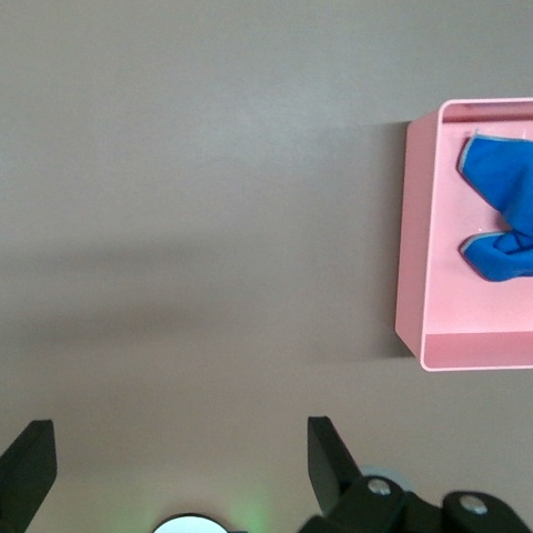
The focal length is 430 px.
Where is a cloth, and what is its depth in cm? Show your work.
Position in the image: (513, 210)
Opposite edges: (511, 138), (511, 278)
Span in the image = 278 - 138 = 140 px
True span ≈ 18.5 cm
Distance = focal length × true span / span in the image = 430 × 18.5 / 140 = 56.8 cm
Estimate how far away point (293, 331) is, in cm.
63.3
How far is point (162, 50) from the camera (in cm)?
55.2
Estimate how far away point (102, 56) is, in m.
0.553
